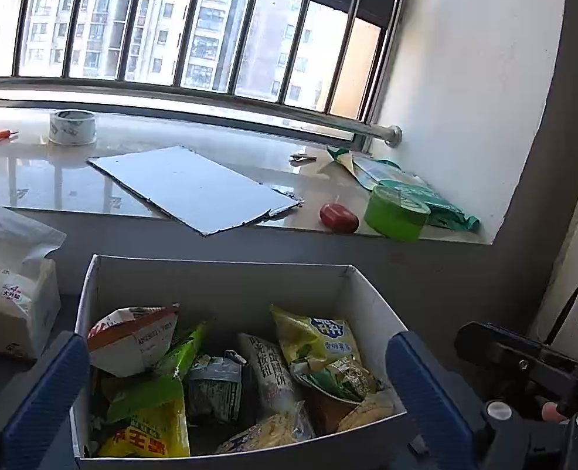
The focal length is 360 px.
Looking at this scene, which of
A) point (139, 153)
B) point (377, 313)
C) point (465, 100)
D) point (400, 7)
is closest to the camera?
point (377, 313)

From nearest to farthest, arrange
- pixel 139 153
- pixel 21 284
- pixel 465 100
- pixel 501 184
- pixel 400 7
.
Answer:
pixel 21 284 < pixel 139 153 < pixel 501 184 < pixel 465 100 < pixel 400 7

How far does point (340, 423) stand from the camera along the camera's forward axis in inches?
11.15

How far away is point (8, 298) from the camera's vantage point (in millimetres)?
257

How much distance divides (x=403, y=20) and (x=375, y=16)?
122 millimetres

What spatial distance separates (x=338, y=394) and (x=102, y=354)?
0.657 ft

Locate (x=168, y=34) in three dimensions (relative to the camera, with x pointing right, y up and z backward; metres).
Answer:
(-0.252, 0.441, -0.672)

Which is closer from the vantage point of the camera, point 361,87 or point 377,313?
point 377,313

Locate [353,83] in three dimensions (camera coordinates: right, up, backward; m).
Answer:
(0.193, 0.425, -0.947)

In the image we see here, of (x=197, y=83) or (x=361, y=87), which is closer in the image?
(x=197, y=83)

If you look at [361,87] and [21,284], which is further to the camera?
[361,87]

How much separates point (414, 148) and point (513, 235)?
1.202ft

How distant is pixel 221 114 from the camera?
0.902 m

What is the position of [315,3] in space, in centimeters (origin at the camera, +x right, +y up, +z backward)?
(8.2, 56.2, -75.3)

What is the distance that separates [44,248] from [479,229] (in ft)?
2.599

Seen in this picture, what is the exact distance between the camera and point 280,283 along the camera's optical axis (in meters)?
0.390

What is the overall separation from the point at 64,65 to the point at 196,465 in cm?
78.8

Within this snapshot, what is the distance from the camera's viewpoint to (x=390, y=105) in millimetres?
1007

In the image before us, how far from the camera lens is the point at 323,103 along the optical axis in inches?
34.52

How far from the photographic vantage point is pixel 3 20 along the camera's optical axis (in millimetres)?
500

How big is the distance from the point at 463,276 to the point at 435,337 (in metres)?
0.170

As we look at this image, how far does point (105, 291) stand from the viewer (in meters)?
0.312

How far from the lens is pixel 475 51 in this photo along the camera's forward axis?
2.295 ft
